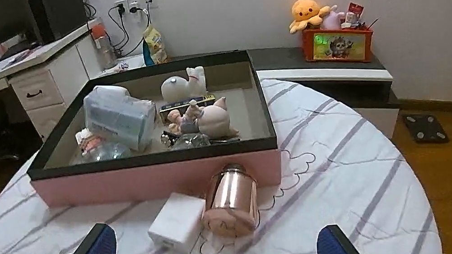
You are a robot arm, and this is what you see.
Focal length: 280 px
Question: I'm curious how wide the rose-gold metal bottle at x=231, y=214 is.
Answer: Probably around 1.7 in.

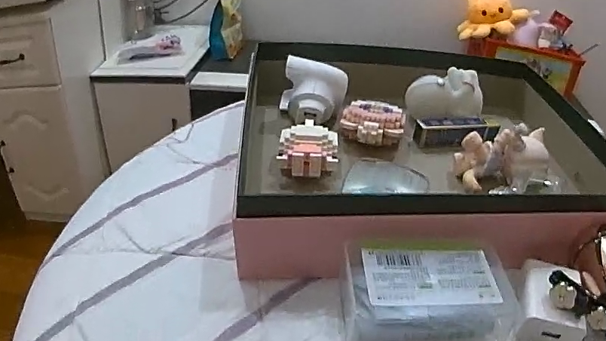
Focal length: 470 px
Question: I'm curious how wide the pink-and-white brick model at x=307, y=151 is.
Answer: Probably around 1.6 in.

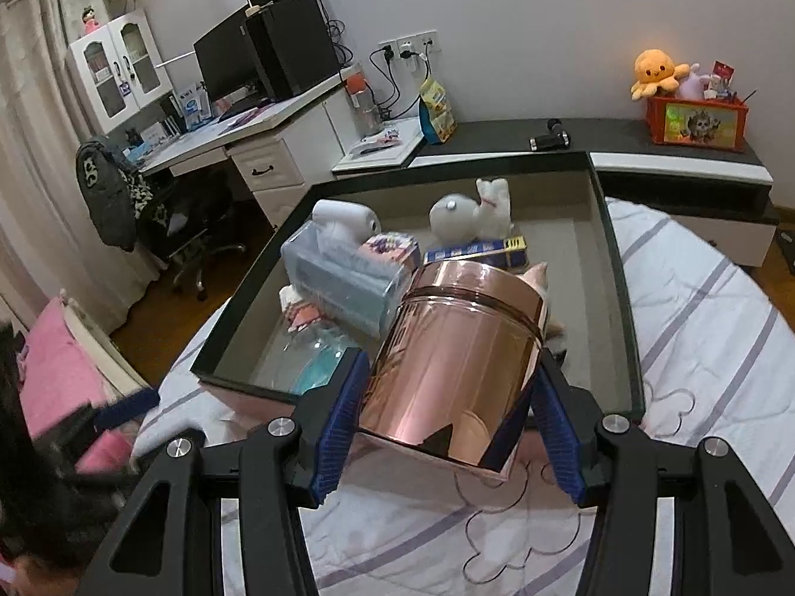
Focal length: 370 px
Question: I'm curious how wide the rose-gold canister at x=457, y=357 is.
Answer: Probably around 1.6 in.

